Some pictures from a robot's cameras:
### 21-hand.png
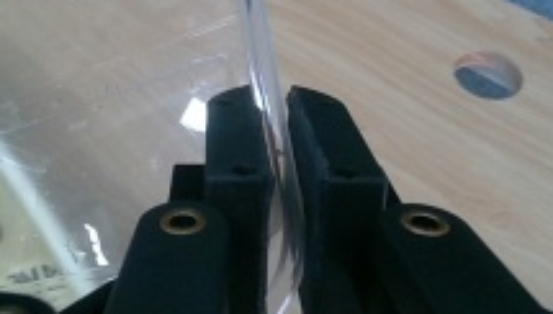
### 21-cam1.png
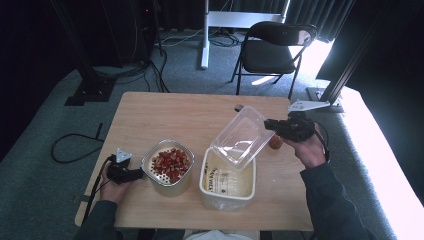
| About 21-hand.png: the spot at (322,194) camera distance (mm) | 80 |
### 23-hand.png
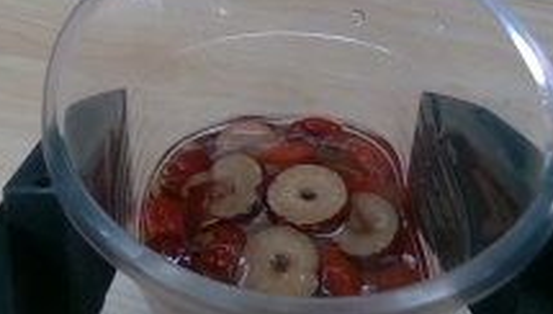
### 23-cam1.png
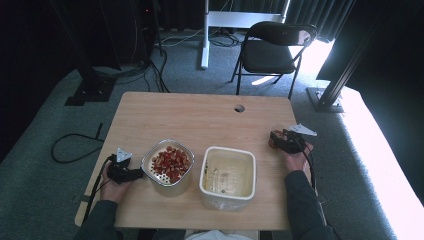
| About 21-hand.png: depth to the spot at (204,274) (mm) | 65 |
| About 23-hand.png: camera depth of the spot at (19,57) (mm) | 214 |
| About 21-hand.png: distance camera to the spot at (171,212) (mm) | 75 |
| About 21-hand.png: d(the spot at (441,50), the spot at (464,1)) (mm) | 65 |
